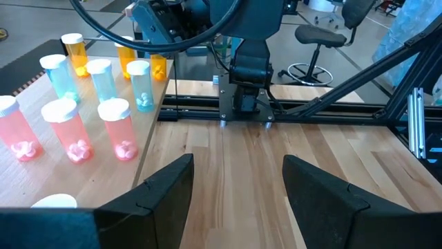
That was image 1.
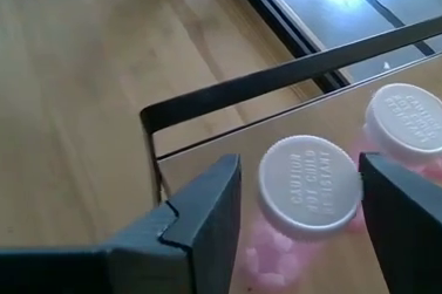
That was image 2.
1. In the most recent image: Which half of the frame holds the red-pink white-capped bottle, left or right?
right
